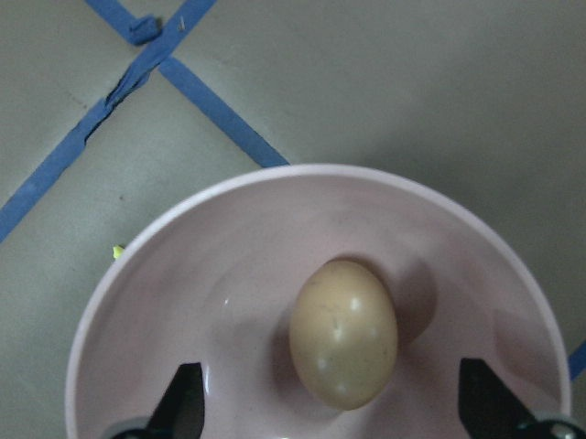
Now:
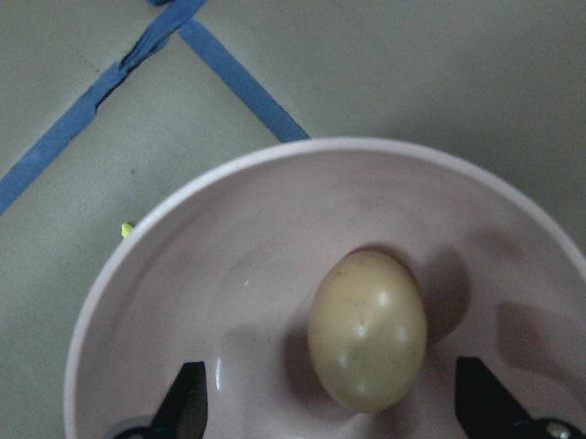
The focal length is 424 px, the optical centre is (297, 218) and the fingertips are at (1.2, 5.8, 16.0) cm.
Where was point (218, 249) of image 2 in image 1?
[204, 265]
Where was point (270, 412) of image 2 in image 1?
[260, 416]
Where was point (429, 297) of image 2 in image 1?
[401, 301]
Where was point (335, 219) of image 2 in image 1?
[311, 233]
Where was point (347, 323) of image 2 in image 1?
[323, 327]
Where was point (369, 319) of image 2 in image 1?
[343, 323]
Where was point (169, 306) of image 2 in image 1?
[160, 320]
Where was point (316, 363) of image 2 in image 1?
[297, 366]
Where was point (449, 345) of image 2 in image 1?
[420, 344]
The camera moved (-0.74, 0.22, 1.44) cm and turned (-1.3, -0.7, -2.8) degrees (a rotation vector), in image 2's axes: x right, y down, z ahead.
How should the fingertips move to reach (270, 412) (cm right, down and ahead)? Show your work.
Same point in image 1: (260, 416)
Lens distortion: small
Corrected for the turn = (260, 416) rotated by (1.3, 0.7, 2.8) degrees = (256, 402)
Shift in x = 256 - 270 = -14 px
Pixels from centre = 256 - 297 = -41 px
Depth = (focal length * move right - pixels from centre * move ahead) / shift = (424 * (-0.74) - (-41) * 1.44) / (-14) = (-313.76 - (-59.04)) / (-14) = -254.72 / (-14) = 18.2 cm
Right of the camera = (x - centre x) * depth / focal length = (270 - 297) * 18.2 / 424 = -1.2 cm
Down from the camera = (y - centre y) * depth / focal length = (412 - 218) * 18.2 / 424 = 8.3 cm
Offset = (right, down, depth) - fingertips = (-1.2, 8.3, 18.2) - (1.2, 5.8, 16.0) = (-2.4, 2.5, 2.2) cm
Between the fingers? no
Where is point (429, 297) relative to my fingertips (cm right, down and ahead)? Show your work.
Same point in image 1: (401, 301)
Lens distortion: small
Corrected for the turn = (401, 301) rotated by (1.3, 0.7, 2.8) degrees = (402, 296)
Shift in x = 402 - 429 = -27 px
Pixels from centre = 402 - 297 = 105 px
Depth = (focal length * move right - pixels from centre * move ahead) / shift = (424 * (-0.74) - 105 * 1.44) / (-27) = (-313.76 - 151.2) / (-27) = -464.96 / (-27) = 17.2 cm
Right of the camera = (x - centre x) * depth / focal length = (429 - 297) * 17.2 / 424 = 5.4 cm
Down from the camera = (y - centre y) * depth / focal length = (297 - 218) * 17.2 / 424 = 3.2 cm
Offset = (right, down, depth) - fingertips = (5.4, 3.2, 17.2) - (1.2, 5.8, 16.0) = (4.2, -2.6, 1.2) cm
Between the fingers? no
